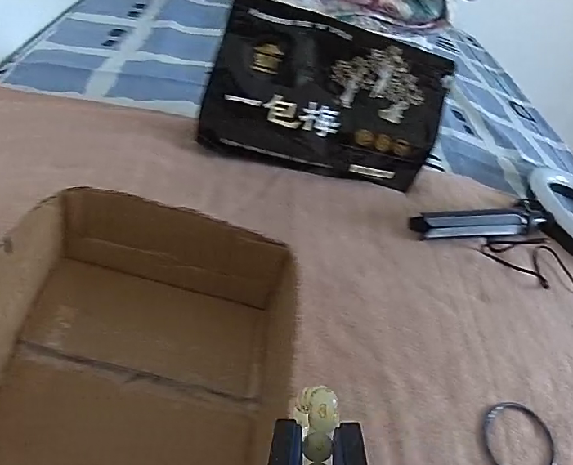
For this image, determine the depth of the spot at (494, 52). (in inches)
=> 61.6 inches
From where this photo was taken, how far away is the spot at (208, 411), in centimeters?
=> 27.9 centimeters
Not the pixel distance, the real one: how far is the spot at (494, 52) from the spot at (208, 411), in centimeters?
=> 166.5 centimeters
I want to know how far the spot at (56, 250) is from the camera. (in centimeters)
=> 32.1 centimeters
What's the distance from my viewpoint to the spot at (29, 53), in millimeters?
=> 604 millimeters
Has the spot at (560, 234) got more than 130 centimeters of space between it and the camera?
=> no
